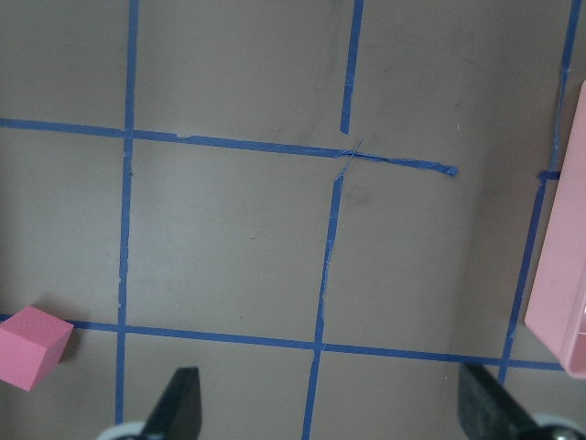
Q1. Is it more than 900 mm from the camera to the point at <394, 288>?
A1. No

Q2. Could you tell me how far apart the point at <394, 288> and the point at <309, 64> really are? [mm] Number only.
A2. 276

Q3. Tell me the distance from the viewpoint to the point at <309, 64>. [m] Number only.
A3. 0.47

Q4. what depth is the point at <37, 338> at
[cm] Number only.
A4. 47

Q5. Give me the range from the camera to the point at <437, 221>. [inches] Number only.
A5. 20

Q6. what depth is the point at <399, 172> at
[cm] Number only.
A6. 49

